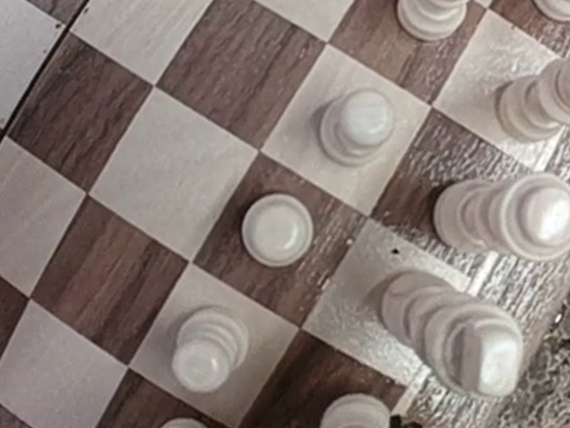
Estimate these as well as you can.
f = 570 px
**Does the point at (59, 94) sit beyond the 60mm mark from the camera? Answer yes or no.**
yes

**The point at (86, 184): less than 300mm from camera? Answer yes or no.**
yes

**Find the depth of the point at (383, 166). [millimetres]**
133mm

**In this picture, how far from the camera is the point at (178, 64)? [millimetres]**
133mm

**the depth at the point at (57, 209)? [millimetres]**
133mm

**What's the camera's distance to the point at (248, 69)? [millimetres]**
133mm

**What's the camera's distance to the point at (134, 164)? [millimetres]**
133mm

